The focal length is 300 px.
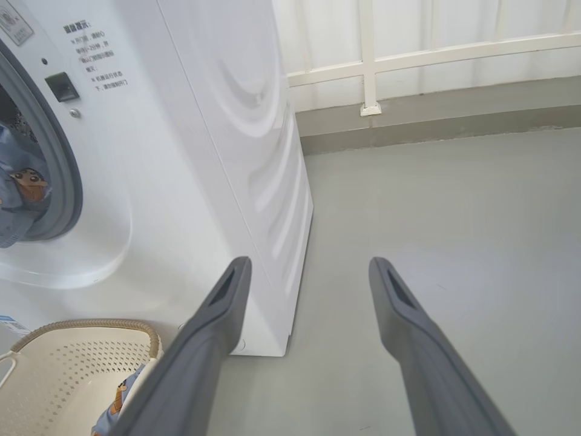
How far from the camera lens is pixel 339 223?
0.743 metres

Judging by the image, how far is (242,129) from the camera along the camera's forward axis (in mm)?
362

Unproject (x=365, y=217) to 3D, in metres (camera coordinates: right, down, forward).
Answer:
(0.186, -0.001, 0.738)

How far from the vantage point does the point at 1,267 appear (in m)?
0.451

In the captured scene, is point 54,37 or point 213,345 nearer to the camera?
point 213,345

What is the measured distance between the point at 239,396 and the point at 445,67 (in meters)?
1.182

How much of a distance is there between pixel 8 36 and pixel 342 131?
875 mm

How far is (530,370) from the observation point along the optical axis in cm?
39.9

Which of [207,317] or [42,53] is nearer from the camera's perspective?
[207,317]

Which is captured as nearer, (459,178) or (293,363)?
(293,363)

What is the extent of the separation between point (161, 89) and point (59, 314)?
0.469 m

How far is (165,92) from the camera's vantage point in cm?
24.0

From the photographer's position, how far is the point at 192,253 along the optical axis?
1.122 ft

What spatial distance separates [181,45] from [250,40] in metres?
0.174

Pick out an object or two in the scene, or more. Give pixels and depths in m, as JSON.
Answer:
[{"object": "low kerb", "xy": [488, 115], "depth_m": 0.877}, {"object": "white railing", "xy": [457, 48], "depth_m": 0.891}, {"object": "machine", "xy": [203, 152], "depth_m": 0.286}, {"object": "basket", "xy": [65, 376], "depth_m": 0.522}]

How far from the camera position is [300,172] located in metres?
0.662

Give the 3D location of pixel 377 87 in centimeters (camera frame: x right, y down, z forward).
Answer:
(32.8, -49.1, 111.2)

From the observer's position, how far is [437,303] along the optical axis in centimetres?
51.4
